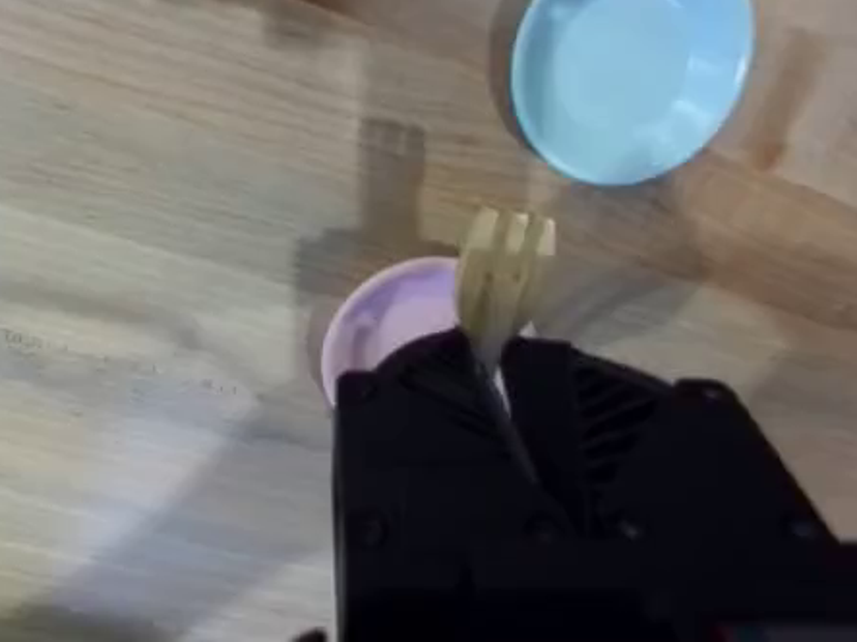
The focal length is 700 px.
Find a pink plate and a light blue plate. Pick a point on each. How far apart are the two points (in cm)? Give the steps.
Pink plate: pixel (397, 310), depth ≈ 25.7 cm
Light blue plate: pixel (633, 41), depth ≈ 23.2 cm
Offset across the image ≈ 11.6 cm
Depth offset = 25.7 - 23.2 = 2.5 cm
Straight-line distance = √(offset across the image² + depth offset²) = √(11.6² + 2.5²) = 11.9 cm
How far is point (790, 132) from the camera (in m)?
0.253
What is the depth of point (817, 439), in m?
0.304
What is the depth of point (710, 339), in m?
0.281
